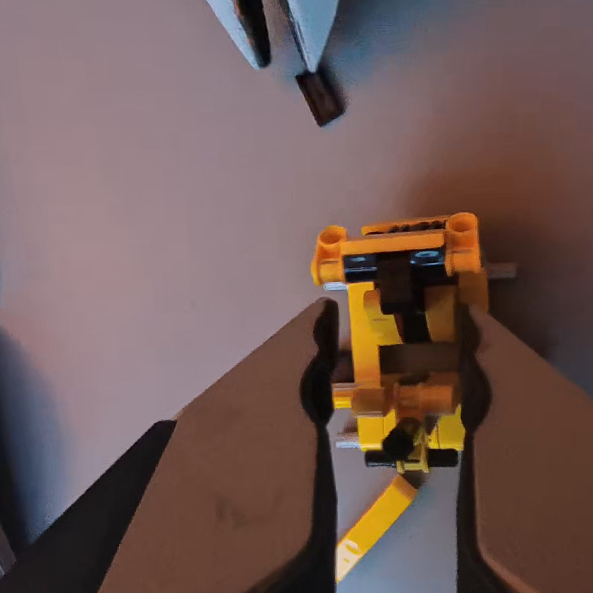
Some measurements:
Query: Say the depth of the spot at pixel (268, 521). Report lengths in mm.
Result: Approximately 75 millimeters
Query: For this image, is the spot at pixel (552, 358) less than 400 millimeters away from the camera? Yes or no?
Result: Yes
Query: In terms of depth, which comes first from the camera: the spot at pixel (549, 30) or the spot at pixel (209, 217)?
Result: The spot at pixel (549, 30)
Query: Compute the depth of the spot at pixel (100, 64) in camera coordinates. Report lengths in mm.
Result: Approximately 208 millimeters
